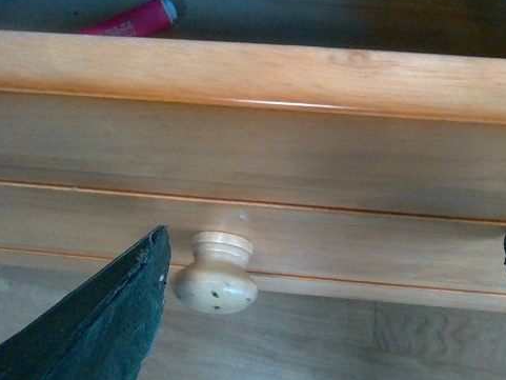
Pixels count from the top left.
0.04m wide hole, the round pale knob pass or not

yes

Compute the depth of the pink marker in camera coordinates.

roughly 0.224m

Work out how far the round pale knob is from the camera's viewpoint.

roughly 0.103m

